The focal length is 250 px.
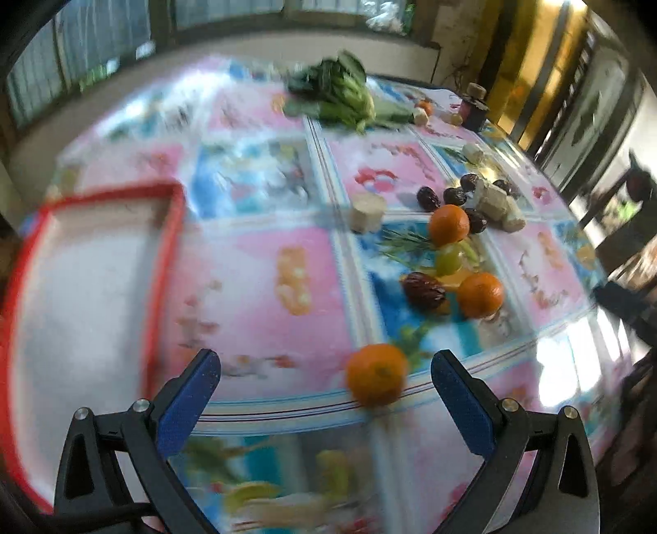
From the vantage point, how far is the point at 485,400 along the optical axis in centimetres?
6.5

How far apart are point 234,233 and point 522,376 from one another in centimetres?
24.2

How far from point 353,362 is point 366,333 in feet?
0.112

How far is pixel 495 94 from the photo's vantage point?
76.6 cm

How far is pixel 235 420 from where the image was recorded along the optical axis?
0.381 ft

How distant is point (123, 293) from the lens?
139 mm

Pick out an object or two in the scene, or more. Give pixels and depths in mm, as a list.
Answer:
- table (263, 288): 158 mm
- brown date (423, 290): 148 mm
- green grape (450, 259): 162 mm
- pale block (366, 212): 169 mm
- red tray (164, 263): 135 mm

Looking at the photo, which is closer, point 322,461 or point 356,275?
point 322,461

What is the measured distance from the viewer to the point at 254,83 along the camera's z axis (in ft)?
0.949

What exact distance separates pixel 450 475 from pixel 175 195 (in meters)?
0.263

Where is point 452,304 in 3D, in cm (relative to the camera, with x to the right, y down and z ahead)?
(8.9, 1.9, 16.2)

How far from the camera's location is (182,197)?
162 mm

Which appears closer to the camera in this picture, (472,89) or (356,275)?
(356,275)

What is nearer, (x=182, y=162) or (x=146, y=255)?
(x=146, y=255)

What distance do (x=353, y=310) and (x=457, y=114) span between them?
1.304 feet

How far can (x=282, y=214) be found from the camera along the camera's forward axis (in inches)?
7.46

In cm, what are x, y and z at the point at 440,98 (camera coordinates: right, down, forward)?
(24.5, -38.2, 40.0)

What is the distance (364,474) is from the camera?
0.105 meters
